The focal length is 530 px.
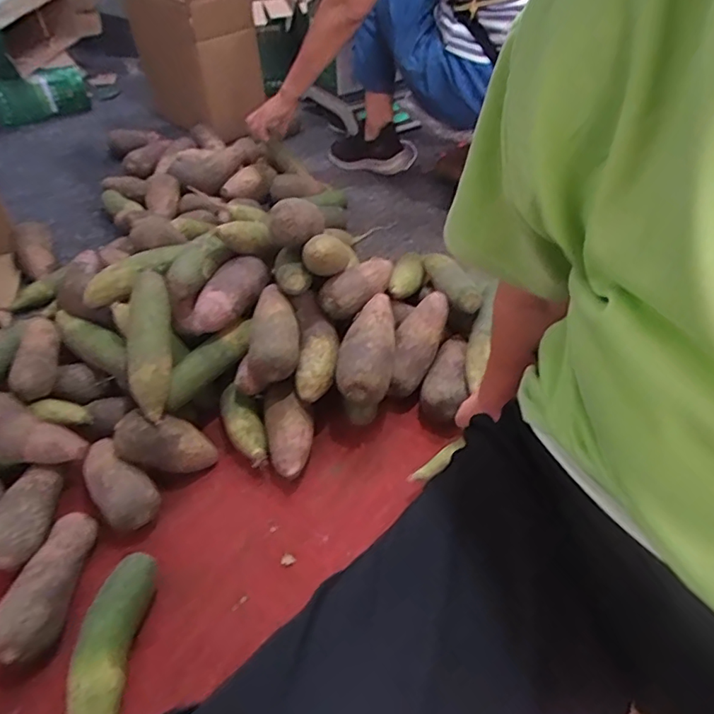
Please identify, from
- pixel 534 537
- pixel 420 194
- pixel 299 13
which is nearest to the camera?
pixel 534 537

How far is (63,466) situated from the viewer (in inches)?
29.77

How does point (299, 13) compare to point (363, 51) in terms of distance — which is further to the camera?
point (299, 13)

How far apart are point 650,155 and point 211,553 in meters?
0.653

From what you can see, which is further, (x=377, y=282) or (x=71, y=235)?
(x=71, y=235)

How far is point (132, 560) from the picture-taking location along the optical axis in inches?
25.17

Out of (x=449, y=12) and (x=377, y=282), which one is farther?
(x=449, y=12)

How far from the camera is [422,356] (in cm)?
81.0

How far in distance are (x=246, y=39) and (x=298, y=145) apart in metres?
0.299

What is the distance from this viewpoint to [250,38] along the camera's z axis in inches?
56.53

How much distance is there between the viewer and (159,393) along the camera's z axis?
70.6cm

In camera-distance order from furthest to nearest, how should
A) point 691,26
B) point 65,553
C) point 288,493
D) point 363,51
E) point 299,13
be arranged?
point 299,13 → point 363,51 → point 288,493 → point 65,553 → point 691,26

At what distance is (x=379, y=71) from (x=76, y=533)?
1.144 m

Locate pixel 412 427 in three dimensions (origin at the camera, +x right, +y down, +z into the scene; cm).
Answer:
(8.5, 10.7, 80.7)

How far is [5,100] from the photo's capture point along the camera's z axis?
1.563 metres

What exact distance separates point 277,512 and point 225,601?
4.95 inches

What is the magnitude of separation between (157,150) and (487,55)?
33.23 inches

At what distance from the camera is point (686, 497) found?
0.213 metres

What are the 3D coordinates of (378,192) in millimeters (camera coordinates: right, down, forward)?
(55, -413, 1314)

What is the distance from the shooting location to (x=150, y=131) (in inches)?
57.51

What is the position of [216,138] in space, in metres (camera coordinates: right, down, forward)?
(-0.378, -0.590, 1.421)

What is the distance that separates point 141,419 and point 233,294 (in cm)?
21.7

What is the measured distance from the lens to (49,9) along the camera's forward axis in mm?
1604
